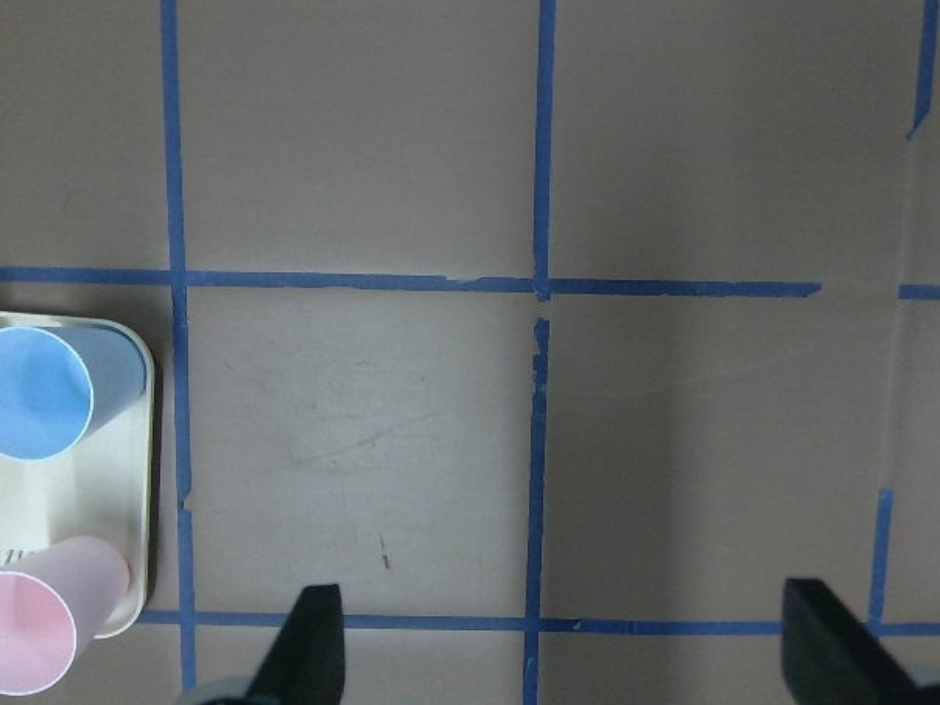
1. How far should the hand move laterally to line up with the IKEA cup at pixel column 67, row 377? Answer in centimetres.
The lateral offset of the IKEA cup at pixel column 67, row 377 from the gripper fingertips is 29.6 cm left.
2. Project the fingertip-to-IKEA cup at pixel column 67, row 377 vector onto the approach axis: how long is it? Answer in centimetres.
The remaining forward travel before the fingers are even with the IKEA cup at pixel column 67, row 377 is 31.0 cm.
